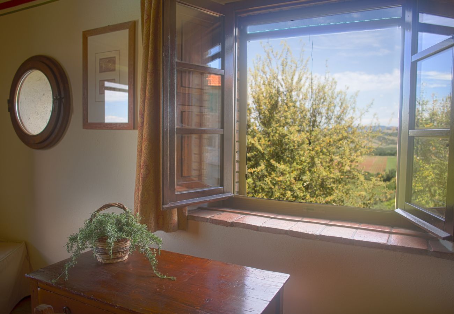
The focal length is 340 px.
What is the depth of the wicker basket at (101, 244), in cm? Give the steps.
Endpoints: (109, 203), (111, 263)
True span: about 30.5 cm
Apparent span = sqrt((111 - 109)^2 + (263 - 203)^2) = 60 px
Distance from the camera = focal length * true span / apparent span = 340 * 30.5 / 60 = 172.8 cm
